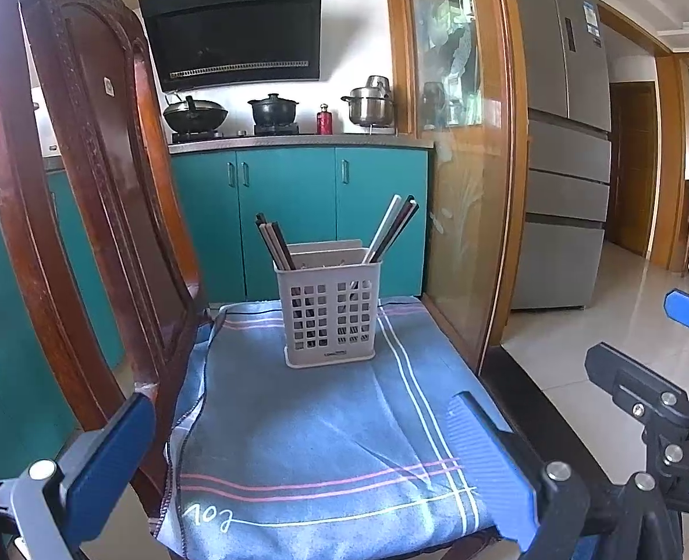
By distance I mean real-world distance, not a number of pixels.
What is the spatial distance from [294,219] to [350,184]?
0.939 ft

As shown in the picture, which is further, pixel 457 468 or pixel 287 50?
pixel 287 50

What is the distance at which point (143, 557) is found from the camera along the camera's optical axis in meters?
0.481

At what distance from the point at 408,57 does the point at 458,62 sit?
0.597 meters

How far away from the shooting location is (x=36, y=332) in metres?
0.157

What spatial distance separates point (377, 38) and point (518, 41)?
1142mm

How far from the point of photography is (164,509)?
22.6 centimetres

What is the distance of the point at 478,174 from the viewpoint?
1.154 metres

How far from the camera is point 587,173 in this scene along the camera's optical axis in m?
1.439

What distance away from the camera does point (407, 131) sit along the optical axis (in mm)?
1800

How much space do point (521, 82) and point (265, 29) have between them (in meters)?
1.239

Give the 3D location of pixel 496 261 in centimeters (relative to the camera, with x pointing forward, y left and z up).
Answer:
(108.2, -49.6, 6.5)

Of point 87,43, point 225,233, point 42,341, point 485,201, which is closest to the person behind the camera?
point 42,341

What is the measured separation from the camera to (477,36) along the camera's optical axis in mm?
968

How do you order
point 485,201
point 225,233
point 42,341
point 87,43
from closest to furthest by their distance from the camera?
point 42,341
point 87,43
point 485,201
point 225,233

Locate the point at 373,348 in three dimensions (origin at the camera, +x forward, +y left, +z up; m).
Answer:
(0.515, -0.044, -0.100)

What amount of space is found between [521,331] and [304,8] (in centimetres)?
184.4

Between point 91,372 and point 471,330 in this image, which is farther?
point 471,330

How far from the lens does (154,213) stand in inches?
14.79

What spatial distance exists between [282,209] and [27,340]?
1.105 metres

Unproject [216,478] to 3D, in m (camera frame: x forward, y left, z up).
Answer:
(0.286, 0.118, -0.192)

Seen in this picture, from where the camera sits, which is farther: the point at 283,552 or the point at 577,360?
the point at 577,360

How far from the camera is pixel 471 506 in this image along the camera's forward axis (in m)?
0.257
